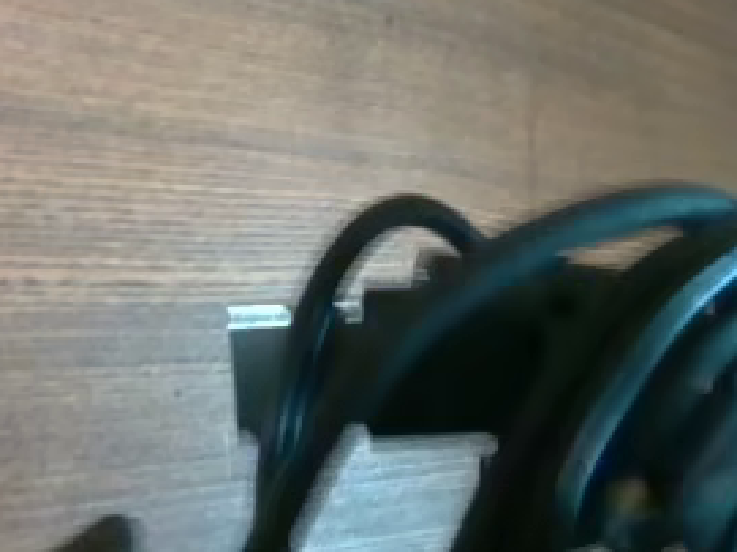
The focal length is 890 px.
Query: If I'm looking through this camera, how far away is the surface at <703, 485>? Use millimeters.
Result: ~99 millimeters
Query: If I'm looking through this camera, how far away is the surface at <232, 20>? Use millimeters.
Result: ~302 millimeters
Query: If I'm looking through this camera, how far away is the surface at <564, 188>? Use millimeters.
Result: ~401 millimeters
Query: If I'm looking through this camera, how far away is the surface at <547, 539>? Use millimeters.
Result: ~98 millimeters
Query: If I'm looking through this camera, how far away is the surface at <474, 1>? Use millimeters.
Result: ~375 millimeters
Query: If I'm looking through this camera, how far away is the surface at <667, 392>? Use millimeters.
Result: ~103 millimeters
